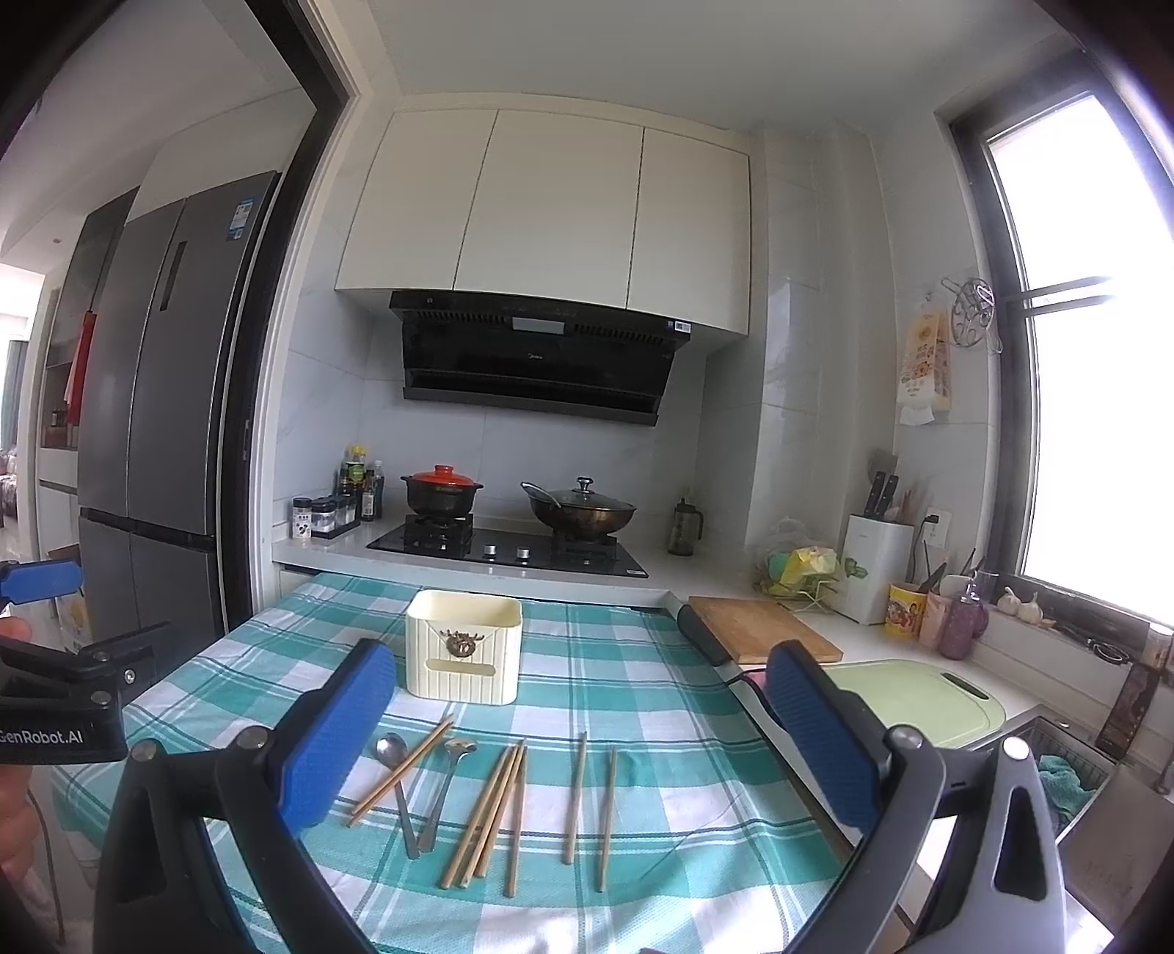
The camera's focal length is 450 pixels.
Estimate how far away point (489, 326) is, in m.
1.329
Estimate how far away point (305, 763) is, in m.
0.065
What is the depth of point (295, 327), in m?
0.935
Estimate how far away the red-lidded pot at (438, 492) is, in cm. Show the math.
True size ≈ 20.9 cm
Edge pixels: (406, 490), (476, 490)
Size in the image = 476 − 406 = 70 px
Depth = focal length × true size ÷ size in the image = 450 × 20.9 ÷ 70 = 134.4 cm
